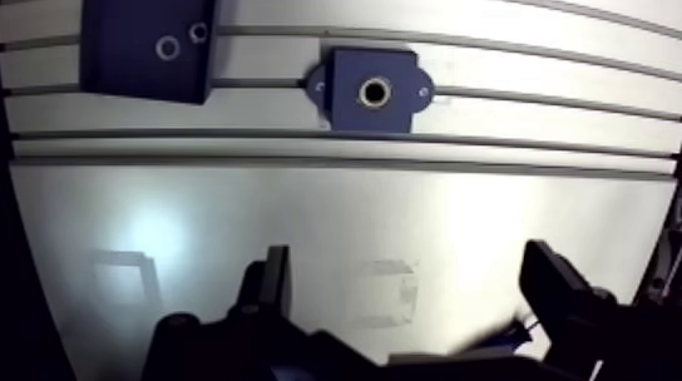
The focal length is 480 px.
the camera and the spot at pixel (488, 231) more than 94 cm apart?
no
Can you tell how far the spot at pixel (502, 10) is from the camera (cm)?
42.0 cm
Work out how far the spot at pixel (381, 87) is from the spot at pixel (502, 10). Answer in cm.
14.2 cm
